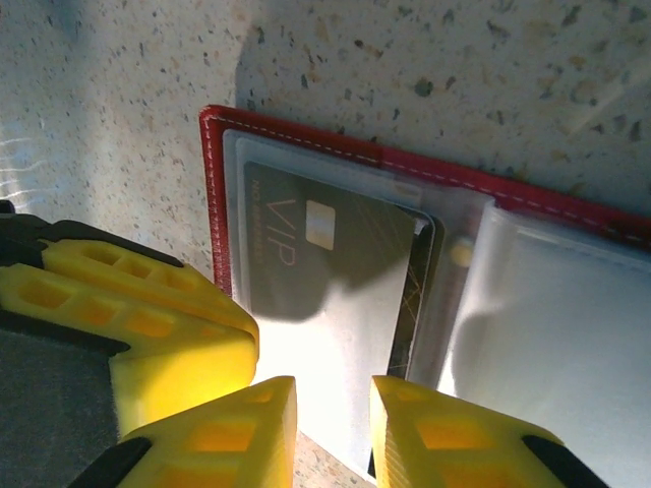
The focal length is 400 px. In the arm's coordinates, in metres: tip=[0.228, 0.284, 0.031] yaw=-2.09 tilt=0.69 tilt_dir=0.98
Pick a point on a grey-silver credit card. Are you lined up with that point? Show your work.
Grey-silver credit card: pixel (346, 305)
Spot straight below the gripper: (365, 366)
Gap right in the picture: about -0.006 m
Gap up in the picture: about 0.016 m
Picture right, in the arm's axes = (cos(yaw), sin(yaw)) = (cos(-2.09), sin(-2.09)) = (-0.496, -0.868)
Picture up, in the arm's axes = (-sin(yaw), cos(yaw)) = (0.868, -0.496)
Move = gap right * picture right + gap up * picture up = -0.006 * (-0.496, -0.868) + 0.016 * (0.868, -0.496) = (0.017, -0.003) m
Target = tip + move = (0.228, 0.284) + (0.017, -0.003) = (0.245, 0.281) m
Length of the move = sqrt(0.017^2 + (-0.003)^2) = 0.017 m
Lined up (within 0.02 m)? 0.017 < 0.02, so yes
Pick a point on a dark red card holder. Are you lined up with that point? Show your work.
Dark red card holder: pixel (210, 183)
Spot straight below the gripper: (365, 366)
Gap right in the picture: about -0.059 m
Gap up in the picture: about 0.039 m
Picture right, in the arm's axes = (cos(yaw), sin(yaw)) = (cos(-2.09), sin(-2.09)) = (-0.496, -0.868)
Picture up, in the arm's axes = (-sin(yaw), cos(yaw)) = (0.868, -0.496)
Move = gap right * picture right + gap up * picture up = -0.059 * (-0.496, -0.868) + 0.039 * (0.868, -0.496) = (0.063, 0.032) m
Target = tip + move = (0.228, 0.284) + (0.063, 0.032) = (0.291, 0.316) m
Length of the move = sqrt(0.063^2 + 0.032^2) = 0.071 m
Lined up (within 0.02 m)? 0.071 >= 0.02, so no
